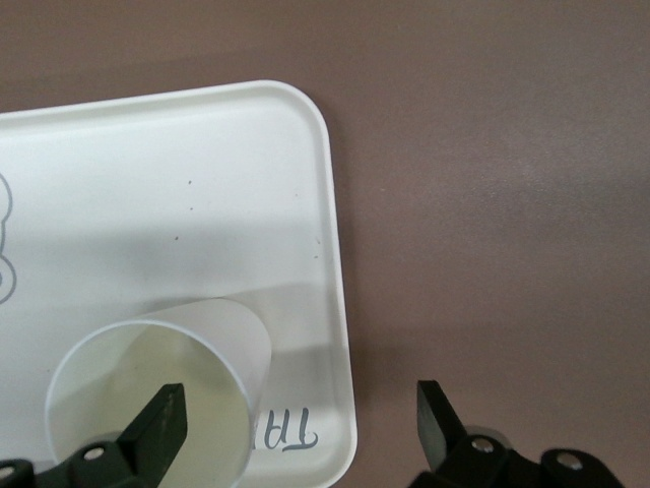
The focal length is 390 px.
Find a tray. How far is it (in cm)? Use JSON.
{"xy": [152, 202], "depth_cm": 21.7}
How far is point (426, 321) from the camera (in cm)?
21.6
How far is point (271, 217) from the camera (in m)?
0.213
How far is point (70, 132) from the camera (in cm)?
21.7
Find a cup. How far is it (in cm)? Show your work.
Pixel: (208, 346)
Edge pixels: (59, 365), (258, 406)
Size in pixels = sqrt((258 - 59)^2 + (406 - 365)^2) = 203 px
True size ≈ 7.4 cm
Depth = focal length * true size / size in pixels = 390 * 7.4 / 203 = 14.2 cm
